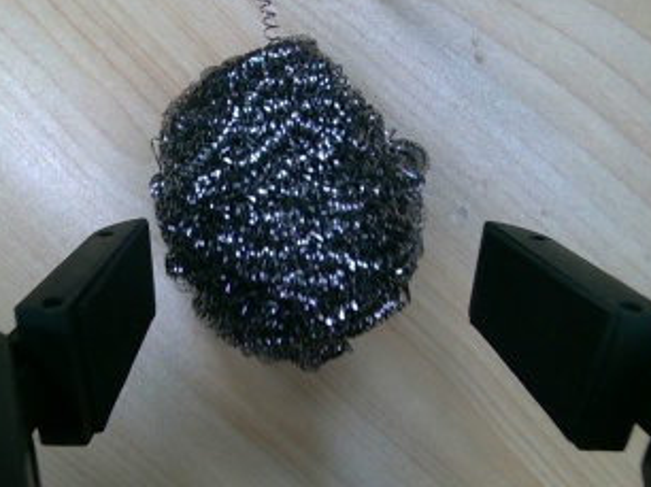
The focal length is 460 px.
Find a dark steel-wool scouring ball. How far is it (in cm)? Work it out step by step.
Location: (288, 183)
Edge pixels: (177, 99), (392, 314)
Span in pixels = √((392 − 177)² + (314 − 99)²) = 304 px
Actual span ≈ 5.8 cm
Distance = focal length × actual span / span in pixels = 460 × 5.8 / 304 = 8.8 cm
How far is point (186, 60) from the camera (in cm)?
12.4
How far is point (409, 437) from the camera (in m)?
0.135
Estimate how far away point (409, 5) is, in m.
0.122
